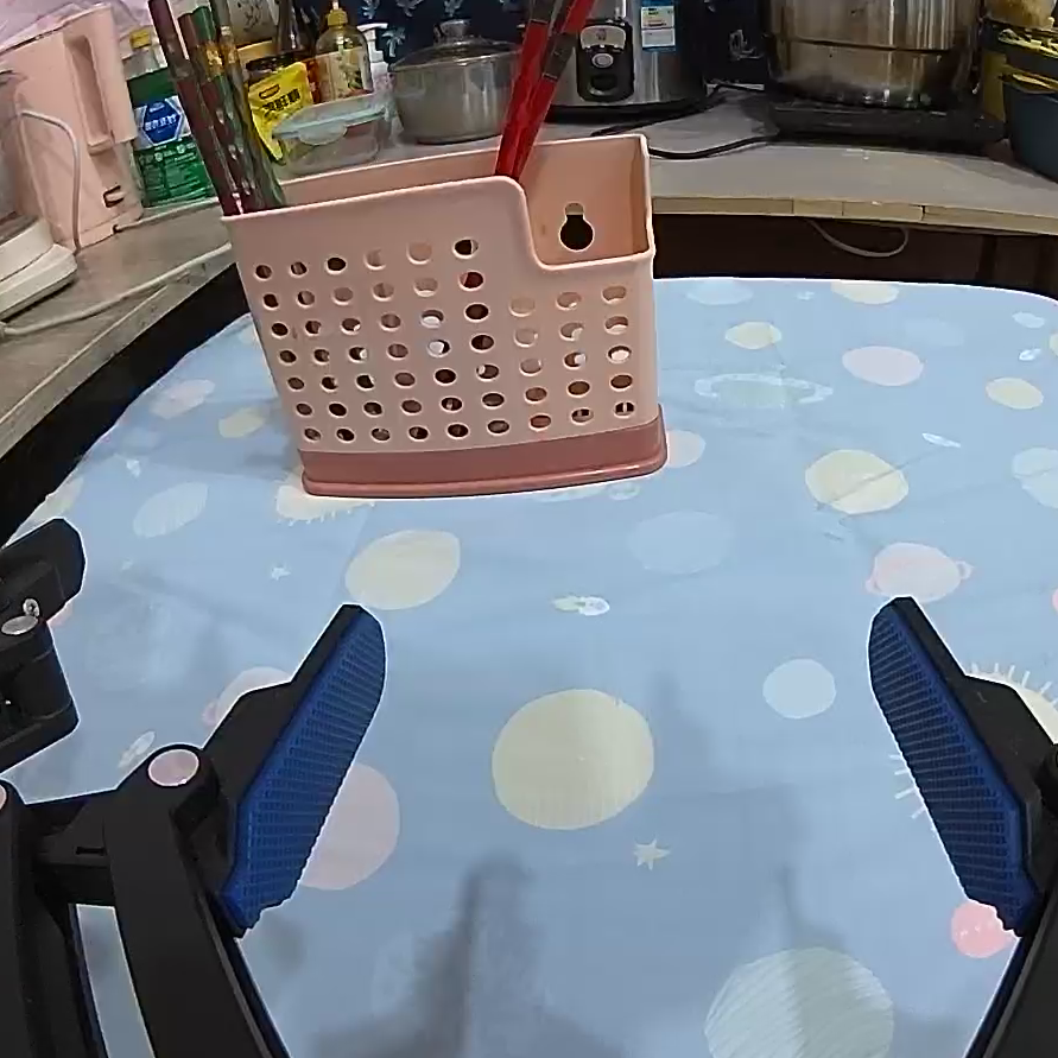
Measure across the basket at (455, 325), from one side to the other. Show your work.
True span ≈ 16.1 cm
Edge pixels: (433, 154), (468, 492)
Span in the image = √((468 − 433)² + (492 − 154)²) = 340 px
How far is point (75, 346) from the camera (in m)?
0.387
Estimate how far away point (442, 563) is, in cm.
30.0
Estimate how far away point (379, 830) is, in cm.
19.8
